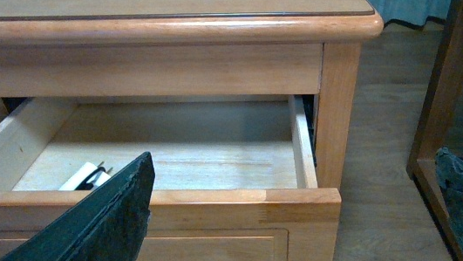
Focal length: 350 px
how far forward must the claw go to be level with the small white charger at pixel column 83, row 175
19.9 cm.

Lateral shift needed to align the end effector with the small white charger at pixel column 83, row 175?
Left 20.3 cm.

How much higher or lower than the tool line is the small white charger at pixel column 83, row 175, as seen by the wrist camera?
Down 20.6 cm.

